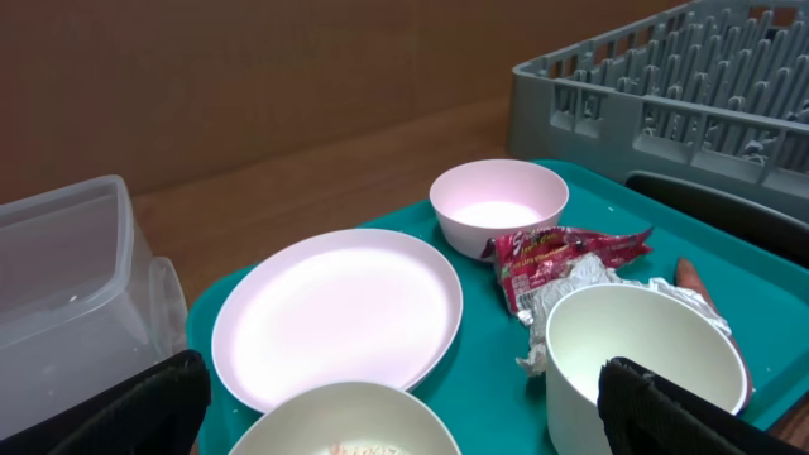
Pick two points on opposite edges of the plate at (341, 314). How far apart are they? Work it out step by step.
Physical size ≈ 18.4 cm
Edge pixels: (213, 335), (461, 297)
Apparent size = √((461 - 213)² + (335 - 297)²) = 251 px
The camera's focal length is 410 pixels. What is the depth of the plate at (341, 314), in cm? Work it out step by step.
Depth = focal length · physical size / apparent size = 410 · 18.4 / 251 = 30.1 cm
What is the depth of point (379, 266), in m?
0.363
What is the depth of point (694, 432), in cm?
6.6
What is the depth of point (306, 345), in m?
0.302
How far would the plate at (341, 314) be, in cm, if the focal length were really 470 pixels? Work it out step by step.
Depth = focal length · physical size / apparent size = 470 · 18.4 / 251 = 34.5 cm
